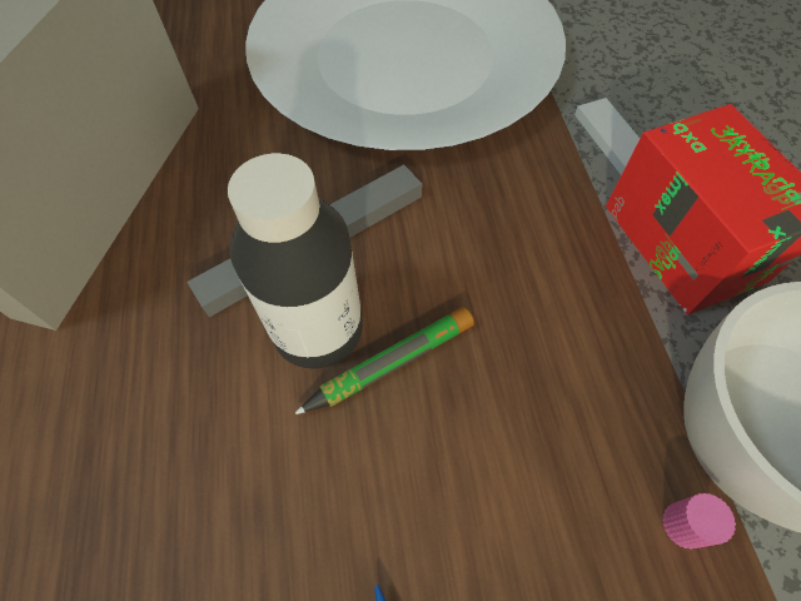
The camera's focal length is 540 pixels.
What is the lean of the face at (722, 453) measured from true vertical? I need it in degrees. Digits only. 7
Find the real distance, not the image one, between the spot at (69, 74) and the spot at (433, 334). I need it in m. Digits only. 0.214
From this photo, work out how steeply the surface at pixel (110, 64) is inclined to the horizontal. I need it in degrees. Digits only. 90
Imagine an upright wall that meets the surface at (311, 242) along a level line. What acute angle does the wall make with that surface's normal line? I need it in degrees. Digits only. 63
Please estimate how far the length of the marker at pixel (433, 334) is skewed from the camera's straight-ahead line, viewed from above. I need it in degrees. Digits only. 60
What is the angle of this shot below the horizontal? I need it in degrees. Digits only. 61
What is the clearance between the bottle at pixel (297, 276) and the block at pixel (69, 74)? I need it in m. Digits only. 0.108
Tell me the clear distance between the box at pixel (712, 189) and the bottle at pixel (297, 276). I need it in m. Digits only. 0.159
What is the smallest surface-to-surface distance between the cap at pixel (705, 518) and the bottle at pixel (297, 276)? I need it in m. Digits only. 0.161
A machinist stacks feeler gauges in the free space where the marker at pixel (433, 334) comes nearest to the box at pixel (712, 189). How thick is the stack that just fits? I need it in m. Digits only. 0.107
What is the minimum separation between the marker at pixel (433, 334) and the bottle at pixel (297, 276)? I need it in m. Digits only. 0.009
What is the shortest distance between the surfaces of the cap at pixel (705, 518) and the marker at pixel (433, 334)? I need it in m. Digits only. 0.119
